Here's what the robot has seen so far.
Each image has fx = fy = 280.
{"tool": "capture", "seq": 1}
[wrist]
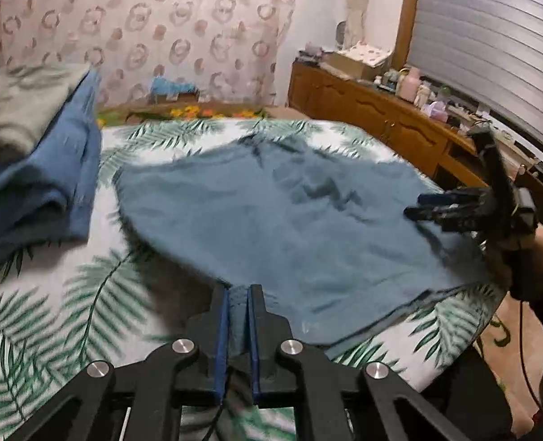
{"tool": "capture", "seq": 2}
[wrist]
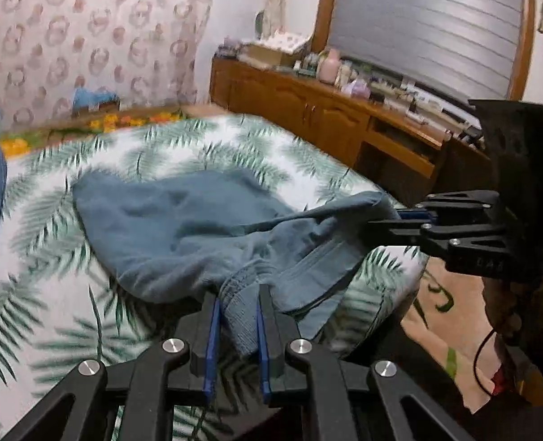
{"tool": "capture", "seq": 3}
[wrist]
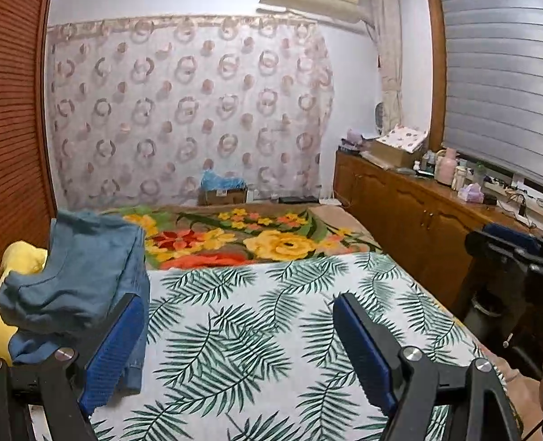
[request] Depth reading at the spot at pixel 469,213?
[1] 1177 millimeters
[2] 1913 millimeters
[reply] [1] 1177 millimeters
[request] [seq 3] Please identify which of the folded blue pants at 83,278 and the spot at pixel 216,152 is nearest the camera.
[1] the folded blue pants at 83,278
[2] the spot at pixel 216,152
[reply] [1] the folded blue pants at 83,278
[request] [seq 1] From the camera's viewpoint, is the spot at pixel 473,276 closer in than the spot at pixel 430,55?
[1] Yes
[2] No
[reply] [1] Yes
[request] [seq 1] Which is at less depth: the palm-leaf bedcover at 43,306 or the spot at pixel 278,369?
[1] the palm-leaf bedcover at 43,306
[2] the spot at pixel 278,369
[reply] [2] the spot at pixel 278,369
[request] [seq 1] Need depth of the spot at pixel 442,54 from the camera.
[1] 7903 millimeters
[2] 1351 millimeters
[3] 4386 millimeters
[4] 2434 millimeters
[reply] [2] 1351 millimeters
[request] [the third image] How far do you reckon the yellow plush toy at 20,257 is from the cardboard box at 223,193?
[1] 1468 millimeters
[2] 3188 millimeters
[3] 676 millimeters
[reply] [1] 1468 millimeters
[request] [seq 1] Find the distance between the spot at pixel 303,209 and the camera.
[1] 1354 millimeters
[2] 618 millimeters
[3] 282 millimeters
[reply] [3] 282 millimeters
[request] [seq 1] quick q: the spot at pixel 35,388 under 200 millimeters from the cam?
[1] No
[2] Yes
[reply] [2] Yes
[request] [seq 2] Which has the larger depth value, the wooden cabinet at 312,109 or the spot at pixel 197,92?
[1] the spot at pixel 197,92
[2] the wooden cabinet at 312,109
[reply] [1] the spot at pixel 197,92
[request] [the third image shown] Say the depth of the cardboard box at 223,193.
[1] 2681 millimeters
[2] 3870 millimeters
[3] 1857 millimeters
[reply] [3] 1857 millimeters
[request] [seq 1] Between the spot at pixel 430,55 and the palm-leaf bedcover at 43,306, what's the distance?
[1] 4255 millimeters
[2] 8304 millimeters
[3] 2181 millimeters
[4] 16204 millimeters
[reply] [3] 2181 millimeters
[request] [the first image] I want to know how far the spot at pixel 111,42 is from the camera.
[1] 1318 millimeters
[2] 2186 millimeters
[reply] [1] 1318 millimeters
